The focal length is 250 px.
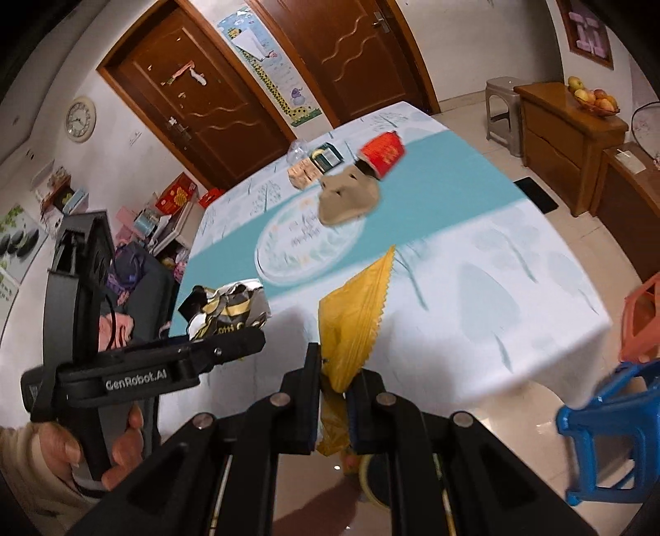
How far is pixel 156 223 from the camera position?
1.868 metres

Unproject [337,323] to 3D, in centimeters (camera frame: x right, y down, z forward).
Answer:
(0.3, 1.8, 10.9)

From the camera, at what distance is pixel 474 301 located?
8.54 inches

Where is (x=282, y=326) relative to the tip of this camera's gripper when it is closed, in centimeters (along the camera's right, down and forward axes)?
(-6.3, 1.8, 18.5)

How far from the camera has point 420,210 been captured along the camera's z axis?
30.7 centimetres

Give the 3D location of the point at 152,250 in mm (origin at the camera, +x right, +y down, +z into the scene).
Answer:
(-1474, -274, 1698)

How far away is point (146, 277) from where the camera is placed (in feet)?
5.073

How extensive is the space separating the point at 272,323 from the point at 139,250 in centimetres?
185.3

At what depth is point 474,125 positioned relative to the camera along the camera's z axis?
4.531ft

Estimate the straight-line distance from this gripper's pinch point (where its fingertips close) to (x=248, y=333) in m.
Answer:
0.064

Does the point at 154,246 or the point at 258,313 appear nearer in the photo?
the point at 258,313

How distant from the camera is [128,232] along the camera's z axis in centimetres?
193.9

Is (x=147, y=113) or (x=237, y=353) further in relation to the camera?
(x=147, y=113)

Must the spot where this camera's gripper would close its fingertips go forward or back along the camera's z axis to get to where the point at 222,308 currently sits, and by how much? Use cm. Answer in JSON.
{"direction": "forward", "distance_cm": 4.3}

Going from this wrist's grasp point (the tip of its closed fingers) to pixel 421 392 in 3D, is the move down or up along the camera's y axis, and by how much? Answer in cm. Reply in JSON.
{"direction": "down", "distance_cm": 6.0}

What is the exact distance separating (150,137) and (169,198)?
602 mm

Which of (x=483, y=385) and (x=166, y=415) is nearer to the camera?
(x=483, y=385)

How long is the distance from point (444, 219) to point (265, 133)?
6.935 feet

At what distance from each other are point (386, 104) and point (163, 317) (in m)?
2.498

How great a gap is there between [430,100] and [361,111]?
608 millimetres

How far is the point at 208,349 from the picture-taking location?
13.1 centimetres

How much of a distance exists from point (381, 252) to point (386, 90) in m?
2.142

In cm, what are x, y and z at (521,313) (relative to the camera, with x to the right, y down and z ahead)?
(17.8, 2.8, 18.6)

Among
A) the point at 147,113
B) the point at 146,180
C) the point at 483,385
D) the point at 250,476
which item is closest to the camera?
the point at 250,476

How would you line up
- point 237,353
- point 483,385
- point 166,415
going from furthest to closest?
point 166,415
point 483,385
point 237,353

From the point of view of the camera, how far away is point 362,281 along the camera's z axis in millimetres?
116

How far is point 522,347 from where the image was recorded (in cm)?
17.1
